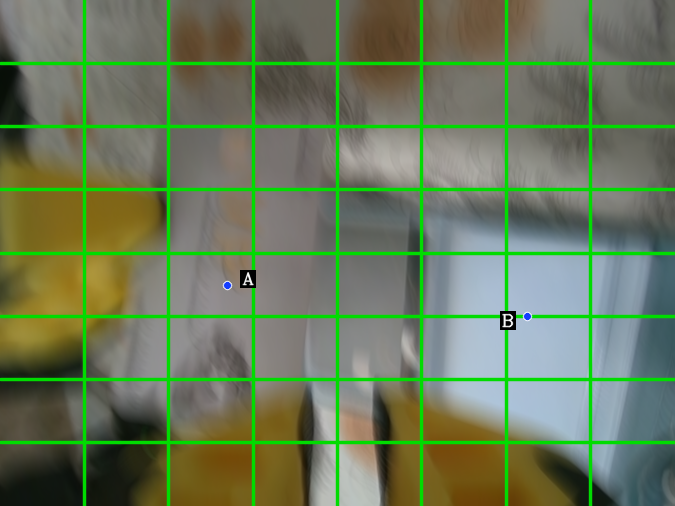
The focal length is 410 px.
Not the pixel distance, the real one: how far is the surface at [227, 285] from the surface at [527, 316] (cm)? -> approx 10.3 cm
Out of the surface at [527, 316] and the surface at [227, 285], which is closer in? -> It's the surface at [227, 285].
